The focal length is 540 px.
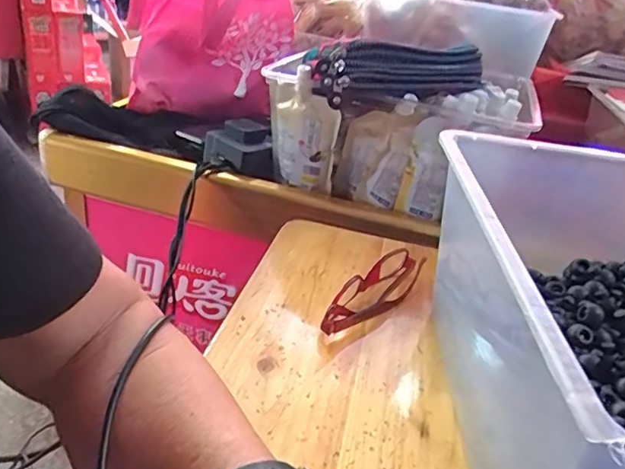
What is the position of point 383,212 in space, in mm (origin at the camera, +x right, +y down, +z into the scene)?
(80, -24, 609)

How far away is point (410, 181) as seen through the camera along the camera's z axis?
23.11 inches

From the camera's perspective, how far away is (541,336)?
0.193 meters

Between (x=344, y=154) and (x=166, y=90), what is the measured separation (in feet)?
1.000

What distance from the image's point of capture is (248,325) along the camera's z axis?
401 mm

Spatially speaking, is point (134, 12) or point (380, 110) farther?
point (134, 12)

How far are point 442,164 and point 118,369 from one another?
0.400 meters

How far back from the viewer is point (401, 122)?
56.9 centimetres

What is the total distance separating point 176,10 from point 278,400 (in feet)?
2.069

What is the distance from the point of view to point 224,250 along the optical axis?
684 millimetres

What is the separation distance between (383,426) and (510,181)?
20.8 centimetres

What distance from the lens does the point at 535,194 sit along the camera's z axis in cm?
40.7

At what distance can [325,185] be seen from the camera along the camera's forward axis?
62.7 cm

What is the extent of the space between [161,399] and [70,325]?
0.063 metres

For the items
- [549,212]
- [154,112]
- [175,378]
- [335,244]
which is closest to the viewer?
[175,378]

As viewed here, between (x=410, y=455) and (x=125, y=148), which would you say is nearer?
(x=410, y=455)

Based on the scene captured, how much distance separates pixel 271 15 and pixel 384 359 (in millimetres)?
549

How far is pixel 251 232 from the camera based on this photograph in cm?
62.1

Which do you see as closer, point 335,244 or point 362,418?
point 362,418

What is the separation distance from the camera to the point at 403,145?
572 millimetres

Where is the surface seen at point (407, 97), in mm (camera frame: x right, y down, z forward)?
(95, -138, 545)

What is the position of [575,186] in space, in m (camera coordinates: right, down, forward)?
(0.190, -0.034, 0.391)

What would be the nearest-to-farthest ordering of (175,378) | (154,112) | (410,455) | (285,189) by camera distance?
(175,378) < (410,455) < (285,189) < (154,112)
